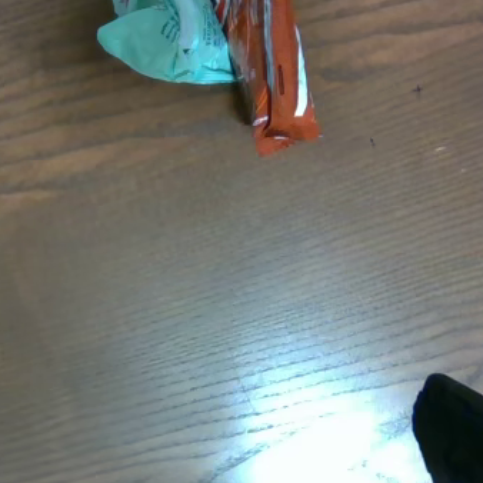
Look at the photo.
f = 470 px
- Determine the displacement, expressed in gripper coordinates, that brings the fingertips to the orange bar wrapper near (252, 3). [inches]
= 1.3 right; 2.9 up; 7.6 forward
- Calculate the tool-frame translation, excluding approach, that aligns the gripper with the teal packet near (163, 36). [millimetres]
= 12 left; 60 up
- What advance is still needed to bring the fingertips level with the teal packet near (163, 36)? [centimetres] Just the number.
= 17.3
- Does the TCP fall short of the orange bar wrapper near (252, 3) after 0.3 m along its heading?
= No.
